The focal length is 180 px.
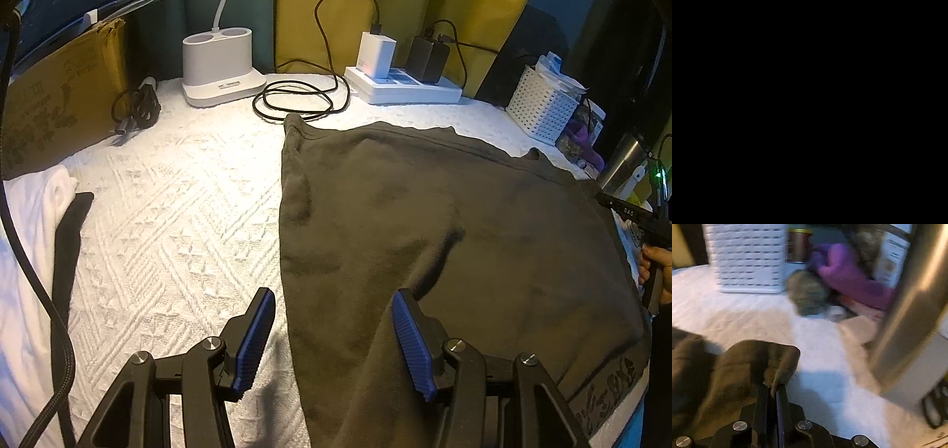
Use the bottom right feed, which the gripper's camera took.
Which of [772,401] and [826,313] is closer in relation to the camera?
[772,401]

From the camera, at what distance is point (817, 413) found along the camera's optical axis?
133 millimetres

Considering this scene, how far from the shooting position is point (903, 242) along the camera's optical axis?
19.2 centimetres

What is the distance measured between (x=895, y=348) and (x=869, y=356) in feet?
0.160

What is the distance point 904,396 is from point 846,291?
0.132m

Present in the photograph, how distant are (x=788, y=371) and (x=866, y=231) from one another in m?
0.216

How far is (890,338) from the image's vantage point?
0.132 metres

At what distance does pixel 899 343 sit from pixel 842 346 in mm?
72

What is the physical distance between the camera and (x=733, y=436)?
0.060m

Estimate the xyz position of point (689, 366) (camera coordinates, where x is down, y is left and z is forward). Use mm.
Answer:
(24, 97, 121)

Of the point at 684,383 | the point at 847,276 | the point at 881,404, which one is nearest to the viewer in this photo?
the point at 684,383

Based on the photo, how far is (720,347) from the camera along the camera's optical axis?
6.22 inches

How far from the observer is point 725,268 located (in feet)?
0.631

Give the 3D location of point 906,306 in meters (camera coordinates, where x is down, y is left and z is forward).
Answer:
(-0.020, -0.066, 0.109)

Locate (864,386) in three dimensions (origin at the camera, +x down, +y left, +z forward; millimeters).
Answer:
(45, -52, 157)

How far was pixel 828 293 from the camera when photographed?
20.7cm

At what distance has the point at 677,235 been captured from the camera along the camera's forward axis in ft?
0.667

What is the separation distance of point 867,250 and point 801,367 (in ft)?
0.587

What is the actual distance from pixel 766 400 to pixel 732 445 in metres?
0.036

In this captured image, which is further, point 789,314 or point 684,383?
point 789,314

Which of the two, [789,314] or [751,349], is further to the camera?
[789,314]

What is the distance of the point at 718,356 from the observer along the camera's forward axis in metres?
0.143

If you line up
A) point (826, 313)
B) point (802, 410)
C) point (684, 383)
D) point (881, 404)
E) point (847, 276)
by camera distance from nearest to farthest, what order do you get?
point (802, 410)
point (684, 383)
point (881, 404)
point (847, 276)
point (826, 313)
